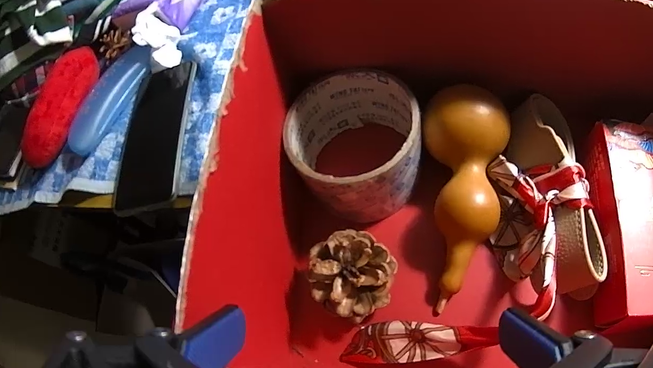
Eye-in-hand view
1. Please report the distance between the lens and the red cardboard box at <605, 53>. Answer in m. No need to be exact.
The distance between the lens and the red cardboard box at <605, 53> is 0.20 meters.
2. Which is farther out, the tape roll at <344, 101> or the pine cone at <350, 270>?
Between the tape roll at <344, 101> and the pine cone at <350, 270>, the greater distance from the camera belongs to the tape roll.
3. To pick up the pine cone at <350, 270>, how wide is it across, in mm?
The pine cone at <350, 270> has a width of 50 millimeters.
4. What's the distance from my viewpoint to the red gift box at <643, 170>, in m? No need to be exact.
The red gift box at <643, 170> has a depth from the camera of 0.21 meters.
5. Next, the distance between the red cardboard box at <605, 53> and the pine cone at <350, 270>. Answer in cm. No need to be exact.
The pine cone at <350, 270> lies at a distance from the red cardboard box at <605, 53> of about 20 centimeters.
